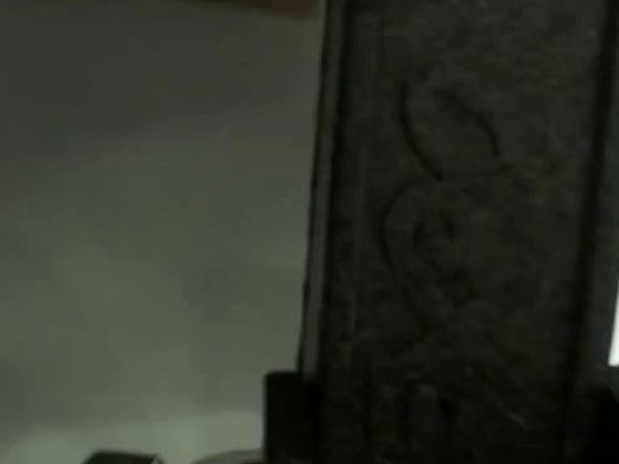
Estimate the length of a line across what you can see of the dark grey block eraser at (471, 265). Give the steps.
Physical size ≈ 5.0 cm
Opposite edges: (308, 247), (618, 282)
Size in pixels = √((618 − 308)² + (282 − 247)²) = 312 px
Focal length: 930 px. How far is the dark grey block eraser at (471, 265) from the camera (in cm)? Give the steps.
Depth = focal length × physical size / size in pixels = 930 × 5.0 / 312 = 14.9 cm
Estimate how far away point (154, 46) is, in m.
0.477
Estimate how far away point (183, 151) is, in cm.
41.4
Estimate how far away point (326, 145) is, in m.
0.151
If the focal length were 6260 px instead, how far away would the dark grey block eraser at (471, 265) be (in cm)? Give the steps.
Depth = focal length × physical size / size in pixels = 6260 × 5.0 / 312 = 100.3 cm
